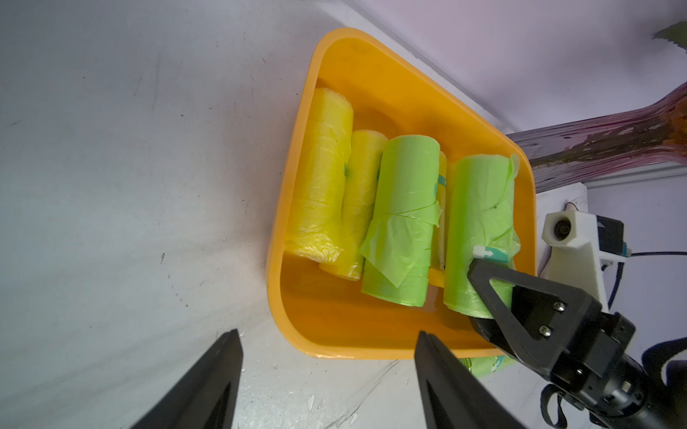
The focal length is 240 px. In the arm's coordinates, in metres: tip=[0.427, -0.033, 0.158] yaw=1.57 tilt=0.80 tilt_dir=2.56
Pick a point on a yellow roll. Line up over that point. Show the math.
Yellow roll: at (368, 142)
Spot straight below the gripper: (287, 314)
Offset right in the picture ≈ 0.079 m
Offset up in the picture ≈ 0.134 m
Picture right, in the arm's axes = (cos(yaw), sin(yaw)) = (cos(1.57), sin(1.57)) = (0.001, 1.000)
Picture up, in the arm's axes = (-sin(yaw), cos(yaw)) = (-1.000, 0.001)
Move = offset right * picture right + offset up * picture up = 0.079 * (0.001, 1.000) + 0.134 * (-1.000, 0.001) = (-0.134, 0.079) m
Goal = tip + move = (0.427, -0.033) + (-0.134, 0.079) = (0.293, 0.046) m
Length of the move = sqrt((-0.134)^2 + 0.079^2) = 0.156 m
Lined up already (within 0.02 m)? 0.156 >= 0.02, so no
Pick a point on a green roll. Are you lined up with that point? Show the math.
Green roll: at (397, 245)
Spot straight below the gripper: (287, 314)
Offset right in the picture ≈ 0.075 m
Offset up in the picture ≈ 0.042 m
Picture right, in the arm's axes = (cos(yaw), sin(yaw)) = (cos(1.57), sin(1.57)) = (0.001, 1.000)
Picture up, in the arm's axes = (-sin(yaw), cos(yaw)) = (-1.000, 0.001)
Move = offset right * picture right + offset up * picture up = 0.075 * (0.001, 1.000) + 0.042 * (-1.000, 0.001) = (-0.042, 0.075) m
Goal = tip + move = (0.427, -0.033) + (-0.042, 0.075) = (0.385, 0.042) m
Length of the move = sqrt((-0.042)^2 + 0.075^2) = 0.086 m
Lined up (within 0.02 m)? 0.086 >= 0.02, so no
